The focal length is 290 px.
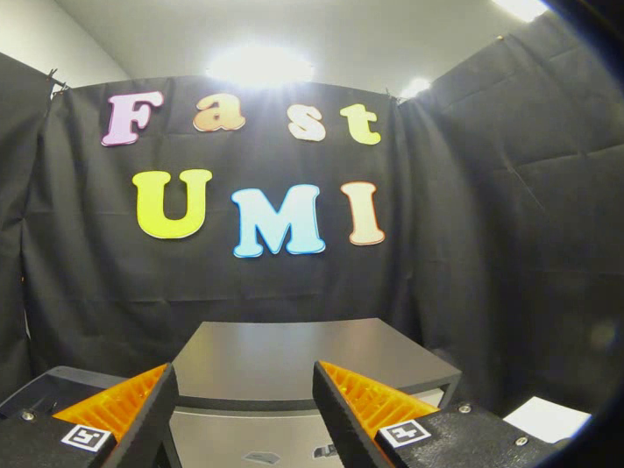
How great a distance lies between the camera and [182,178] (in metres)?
1.055

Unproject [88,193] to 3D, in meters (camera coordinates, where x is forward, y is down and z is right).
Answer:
(0.864, -0.202, -0.853)

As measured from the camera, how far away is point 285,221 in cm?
111.1

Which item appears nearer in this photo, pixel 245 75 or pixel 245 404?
pixel 245 404

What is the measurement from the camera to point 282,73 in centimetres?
263.2

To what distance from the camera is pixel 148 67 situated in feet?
7.152

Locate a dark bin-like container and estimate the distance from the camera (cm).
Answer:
(57, 389), 37.1 cm

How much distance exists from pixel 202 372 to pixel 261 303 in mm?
757

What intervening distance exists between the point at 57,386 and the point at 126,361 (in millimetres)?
478

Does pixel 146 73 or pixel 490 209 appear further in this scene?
pixel 146 73

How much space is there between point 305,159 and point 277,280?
0.583 meters

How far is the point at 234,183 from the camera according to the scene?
1108mm

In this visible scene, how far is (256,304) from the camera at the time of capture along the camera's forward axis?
41.28 inches

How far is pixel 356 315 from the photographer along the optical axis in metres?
1.110

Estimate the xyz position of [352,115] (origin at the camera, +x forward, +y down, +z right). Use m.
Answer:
(1.286, -0.656, 0.224)

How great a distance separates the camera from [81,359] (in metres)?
0.718

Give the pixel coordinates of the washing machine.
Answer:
(258, 464)

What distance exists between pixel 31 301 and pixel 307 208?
1166 millimetres

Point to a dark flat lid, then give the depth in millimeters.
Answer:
[294, 359], 371 millimeters

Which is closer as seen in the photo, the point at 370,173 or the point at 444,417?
the point at 444,417
